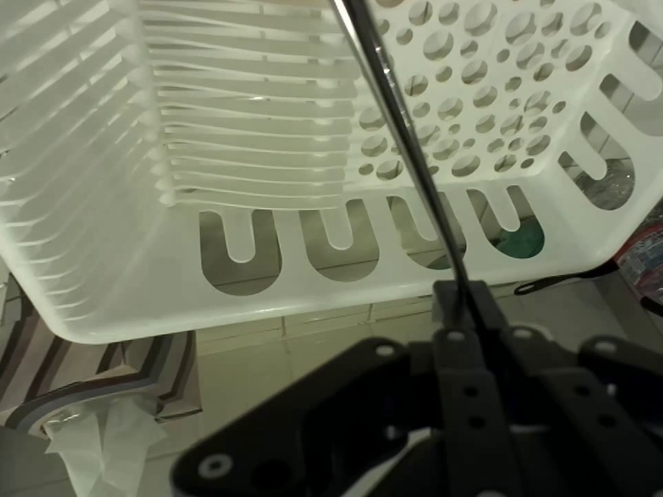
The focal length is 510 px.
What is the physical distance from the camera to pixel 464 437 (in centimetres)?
8.3

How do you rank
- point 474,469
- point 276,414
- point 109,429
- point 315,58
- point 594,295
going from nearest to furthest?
1. point 474,469
2. point 276,414
3. point 315,58
4. point 109,429
5. point 594,295

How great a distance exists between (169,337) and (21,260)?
17.1 cm

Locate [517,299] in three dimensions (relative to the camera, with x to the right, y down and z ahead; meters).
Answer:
(0.269, 0.074, 0.710)

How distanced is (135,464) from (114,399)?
0.049 meters

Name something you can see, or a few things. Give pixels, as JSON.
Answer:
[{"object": "spoon handle", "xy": [404, 131]}]

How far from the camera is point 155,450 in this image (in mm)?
562

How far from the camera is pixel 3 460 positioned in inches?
21.57

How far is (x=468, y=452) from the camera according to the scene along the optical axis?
0.255ft

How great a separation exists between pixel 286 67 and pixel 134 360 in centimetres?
23.3

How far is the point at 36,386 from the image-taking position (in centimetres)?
37.6

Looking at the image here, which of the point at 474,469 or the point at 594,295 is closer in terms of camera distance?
the point at 474,469

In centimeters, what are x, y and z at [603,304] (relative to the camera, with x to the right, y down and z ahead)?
(39.8, 8.2, 70.9)

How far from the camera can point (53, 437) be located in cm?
38.7

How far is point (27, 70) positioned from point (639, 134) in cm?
39.9

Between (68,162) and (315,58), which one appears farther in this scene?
(315,58)

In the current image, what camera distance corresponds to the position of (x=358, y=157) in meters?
0.423

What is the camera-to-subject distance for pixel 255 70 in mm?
346
